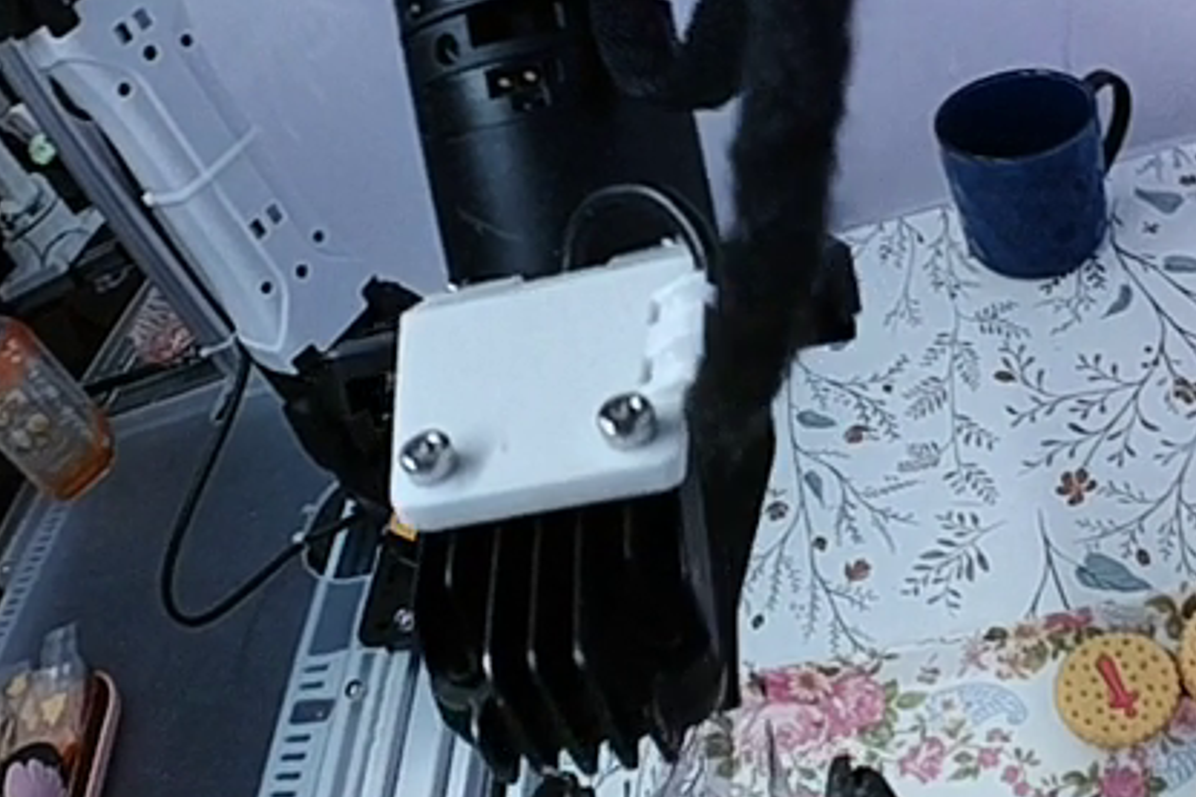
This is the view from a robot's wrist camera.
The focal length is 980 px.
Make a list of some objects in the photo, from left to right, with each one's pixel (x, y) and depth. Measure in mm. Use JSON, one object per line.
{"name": "dark blue mug", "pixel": [1027, 156], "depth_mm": 461}
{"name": "round cookie", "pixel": [1116, 689], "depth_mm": 323}

